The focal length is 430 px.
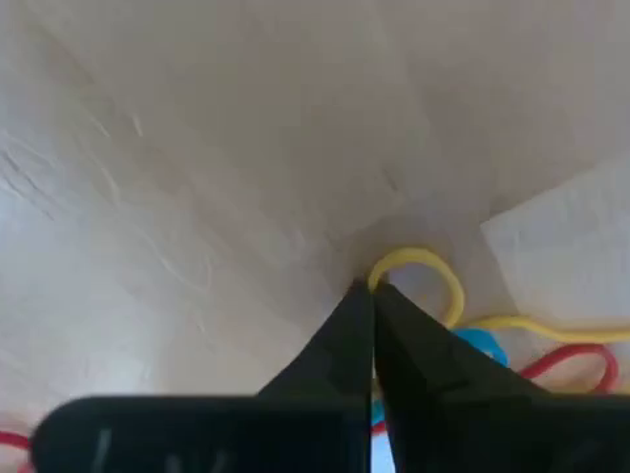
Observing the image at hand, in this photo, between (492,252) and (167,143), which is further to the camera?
(492,252)

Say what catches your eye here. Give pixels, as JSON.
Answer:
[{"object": "yellow band", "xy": [415, 280]}]

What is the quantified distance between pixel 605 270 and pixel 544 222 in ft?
0.091

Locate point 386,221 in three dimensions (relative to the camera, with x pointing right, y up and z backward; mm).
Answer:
(16, 3, -93)

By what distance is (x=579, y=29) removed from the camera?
0.071 meters

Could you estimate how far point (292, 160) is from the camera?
8.2 cm

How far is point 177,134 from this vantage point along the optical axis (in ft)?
0.252

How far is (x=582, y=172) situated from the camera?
8.9 centimetres

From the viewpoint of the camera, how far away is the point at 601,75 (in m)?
0.077

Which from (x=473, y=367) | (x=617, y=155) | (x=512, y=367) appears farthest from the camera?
(x=512, y=367)

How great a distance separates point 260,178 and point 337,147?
0.64 inches

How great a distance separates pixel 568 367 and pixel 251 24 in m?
0.133

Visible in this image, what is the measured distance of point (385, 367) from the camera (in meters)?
0.081

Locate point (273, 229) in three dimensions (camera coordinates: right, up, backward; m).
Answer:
(-0.009, 0.002, -0.091)

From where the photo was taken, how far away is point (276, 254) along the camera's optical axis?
0.096 meters

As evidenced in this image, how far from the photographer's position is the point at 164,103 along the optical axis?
0.073m

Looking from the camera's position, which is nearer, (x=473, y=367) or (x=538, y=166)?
(x=473, y=367)
